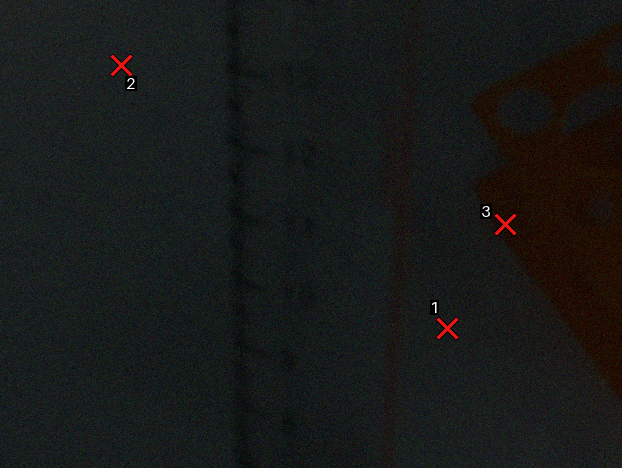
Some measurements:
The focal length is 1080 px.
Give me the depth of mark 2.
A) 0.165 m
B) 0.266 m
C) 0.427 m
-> C
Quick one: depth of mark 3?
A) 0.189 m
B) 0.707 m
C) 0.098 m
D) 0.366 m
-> D
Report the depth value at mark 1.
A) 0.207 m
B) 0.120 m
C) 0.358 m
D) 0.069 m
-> C
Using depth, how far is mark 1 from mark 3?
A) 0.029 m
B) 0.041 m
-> B
